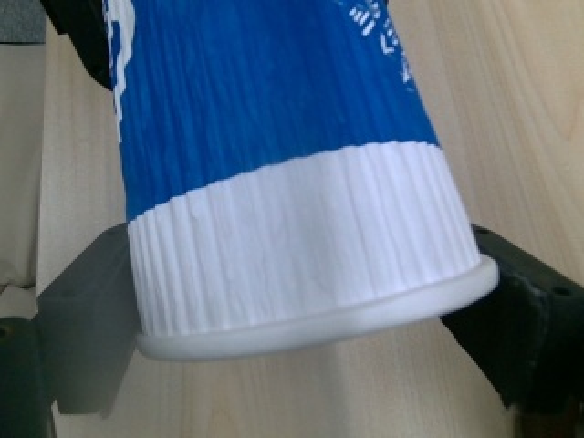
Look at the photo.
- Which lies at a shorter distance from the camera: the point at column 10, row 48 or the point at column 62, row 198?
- the point at column 62, row 198
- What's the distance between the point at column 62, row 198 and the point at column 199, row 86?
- 5.3 in
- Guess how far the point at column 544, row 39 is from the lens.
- 8.0 in
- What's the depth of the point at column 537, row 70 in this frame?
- 7.9 in
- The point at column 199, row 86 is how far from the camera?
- 2.3 in
